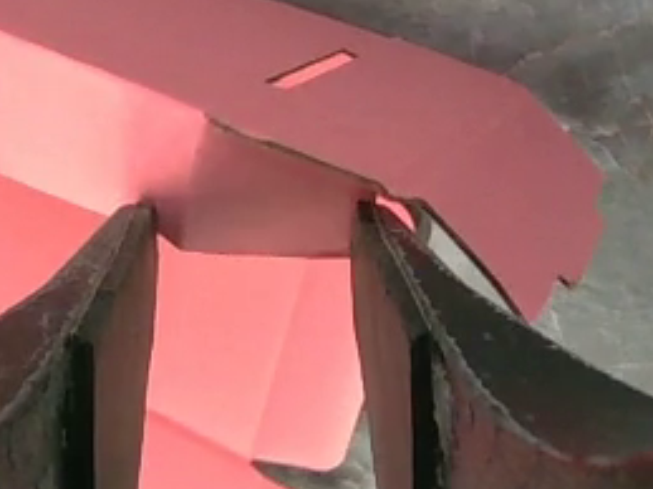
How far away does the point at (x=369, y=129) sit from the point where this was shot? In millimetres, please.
151 millimetres

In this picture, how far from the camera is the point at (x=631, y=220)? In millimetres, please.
196 millimetres

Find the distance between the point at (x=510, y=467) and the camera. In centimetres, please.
6.3 centimetres

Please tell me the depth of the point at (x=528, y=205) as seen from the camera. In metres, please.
0.159 metres

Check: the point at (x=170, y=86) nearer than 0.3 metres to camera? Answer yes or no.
yes

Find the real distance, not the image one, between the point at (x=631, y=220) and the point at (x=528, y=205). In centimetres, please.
4.5 centimetres

